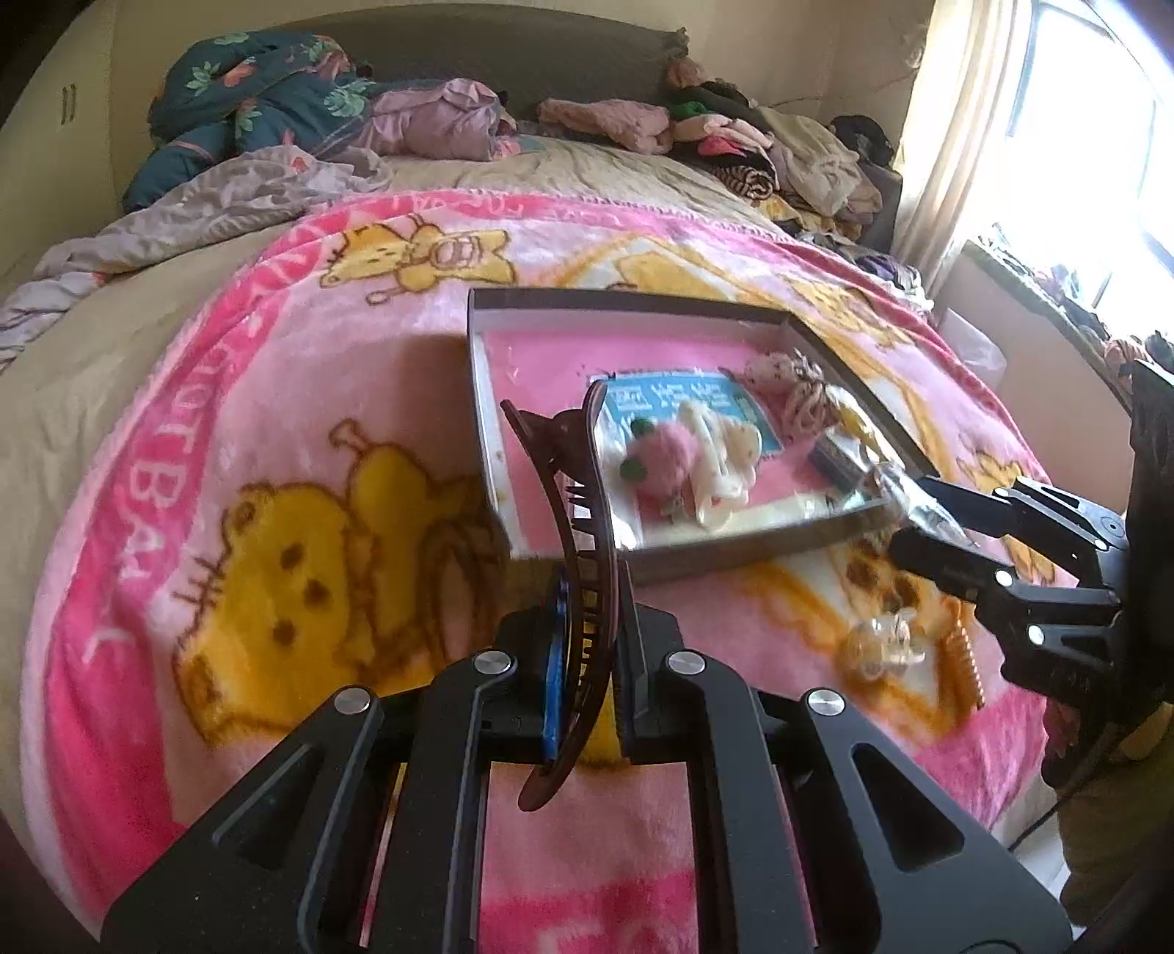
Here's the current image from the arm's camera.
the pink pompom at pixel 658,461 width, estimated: 0.035 meters.
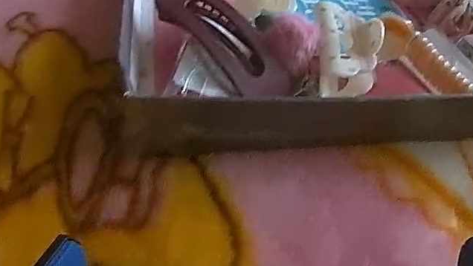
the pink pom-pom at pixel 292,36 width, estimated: 0.033 meters.
